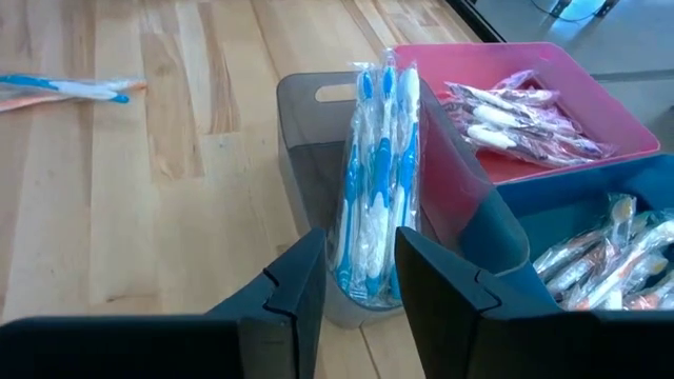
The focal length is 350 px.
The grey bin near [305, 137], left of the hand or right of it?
Left, no doubt.
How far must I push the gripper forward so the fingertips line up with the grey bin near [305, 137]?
Approx. 0.237 meters.
